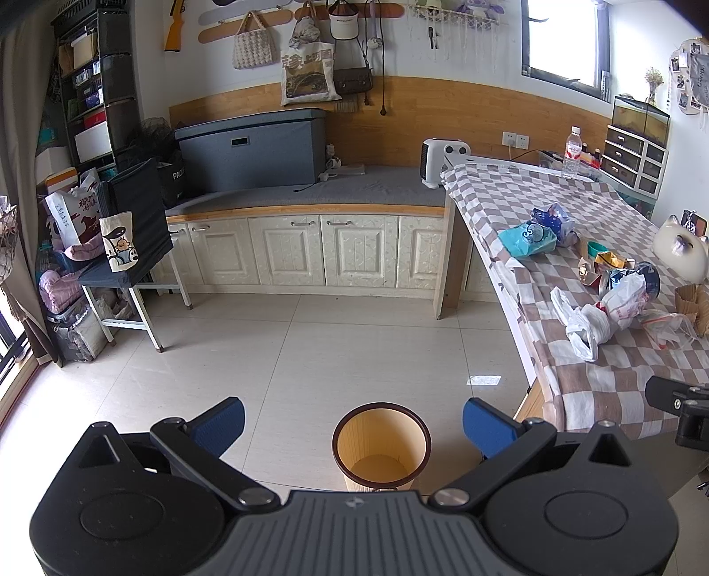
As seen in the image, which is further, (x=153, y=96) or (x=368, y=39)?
(x=153, y=96)

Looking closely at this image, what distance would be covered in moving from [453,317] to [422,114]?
3.606 ft

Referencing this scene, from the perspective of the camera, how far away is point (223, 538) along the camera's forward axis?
0.154 ft

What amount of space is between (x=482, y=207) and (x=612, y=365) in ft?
1.585

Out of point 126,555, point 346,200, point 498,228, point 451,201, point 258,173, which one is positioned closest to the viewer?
point 126,555

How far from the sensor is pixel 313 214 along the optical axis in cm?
136.6

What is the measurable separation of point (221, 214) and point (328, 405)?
0.973 m

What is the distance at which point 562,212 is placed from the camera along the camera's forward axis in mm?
543

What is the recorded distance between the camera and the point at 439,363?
1.287 m

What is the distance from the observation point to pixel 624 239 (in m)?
0.583

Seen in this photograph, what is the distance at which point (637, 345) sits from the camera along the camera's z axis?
1.036 feet

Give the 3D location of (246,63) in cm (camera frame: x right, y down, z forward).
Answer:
(-59.0, -142.7, 132.0)

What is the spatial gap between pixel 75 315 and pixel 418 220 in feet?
5.668

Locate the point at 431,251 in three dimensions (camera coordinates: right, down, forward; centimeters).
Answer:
(34.6, -32.6, 142.9)

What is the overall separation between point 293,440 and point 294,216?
92.0 centimetres

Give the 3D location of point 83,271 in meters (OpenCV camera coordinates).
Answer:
(-1.301, -0.250, 1.183)

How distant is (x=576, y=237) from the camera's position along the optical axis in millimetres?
503

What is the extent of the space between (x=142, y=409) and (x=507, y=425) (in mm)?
1402

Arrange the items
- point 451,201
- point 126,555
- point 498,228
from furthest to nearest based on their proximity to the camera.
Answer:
point 451,201 > point 498,228 > point 126,555

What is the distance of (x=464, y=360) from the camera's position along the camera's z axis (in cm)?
128.8

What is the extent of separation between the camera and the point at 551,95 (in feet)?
4.196

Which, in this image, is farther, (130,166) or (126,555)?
(130,166)

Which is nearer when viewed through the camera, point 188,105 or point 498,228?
point 498,228
